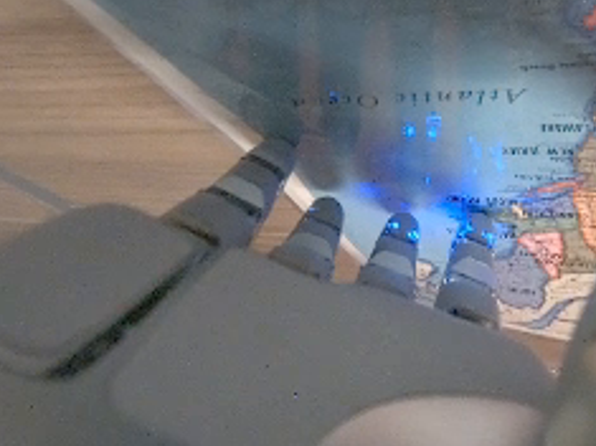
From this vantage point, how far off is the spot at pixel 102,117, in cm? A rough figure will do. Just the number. 22
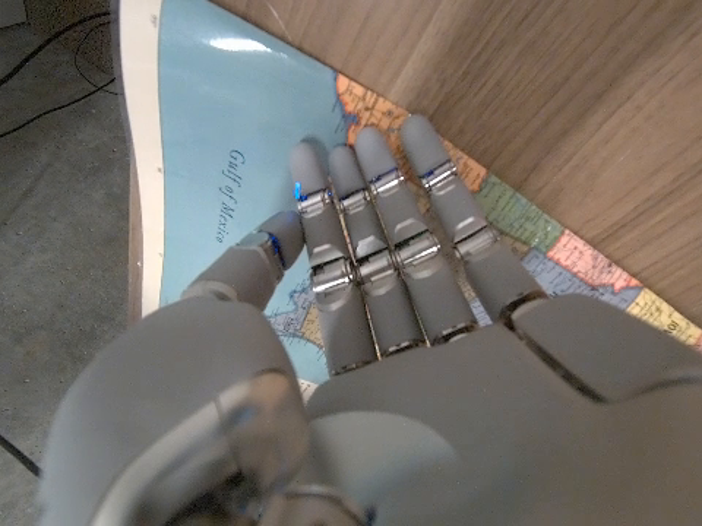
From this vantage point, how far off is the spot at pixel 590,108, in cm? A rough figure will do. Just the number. 12
